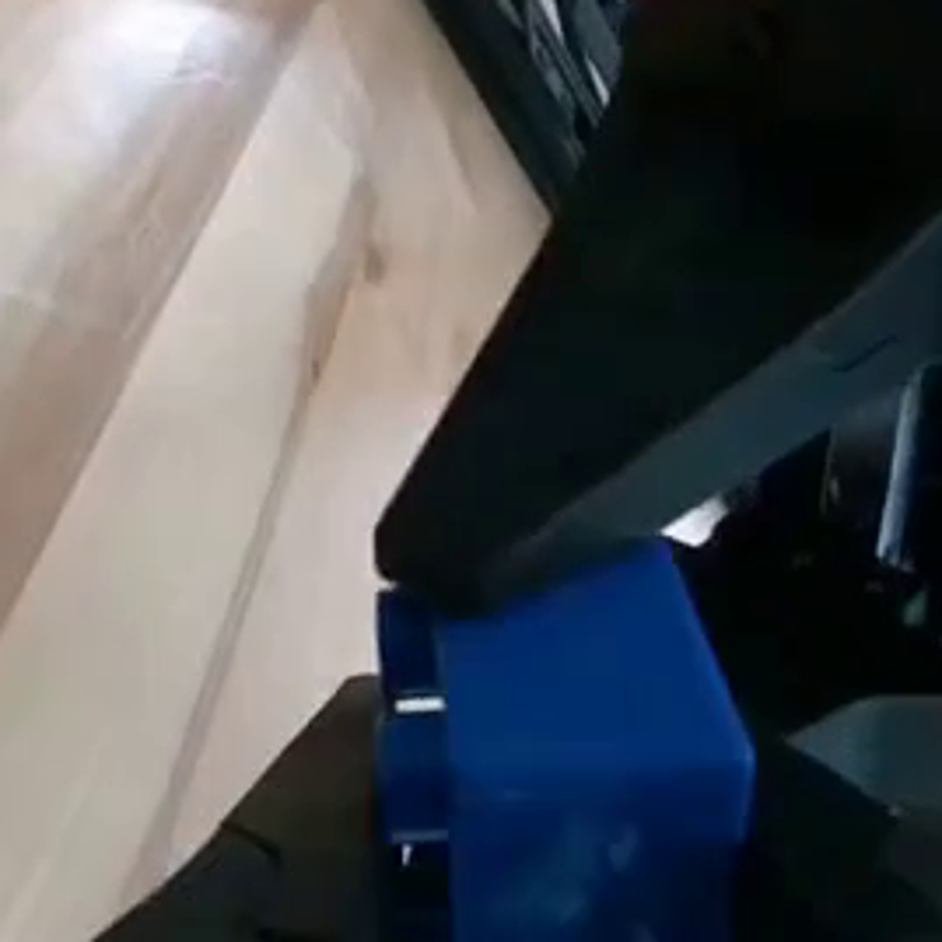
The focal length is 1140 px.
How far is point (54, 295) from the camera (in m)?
0.204
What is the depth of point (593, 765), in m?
0.073
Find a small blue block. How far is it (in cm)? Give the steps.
Location: (597, 744)
Opposite edges: (451, 817), (748, 801)
Apparent size = √((748 − 451)² + (817 − 801)²) = 297 px
True size ≈ 1.9 cm
Distance = focal length × true size ÷ apparent size = 1140 × 1.9 ÷ 297 = 7.3 cm
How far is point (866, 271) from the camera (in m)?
0.094
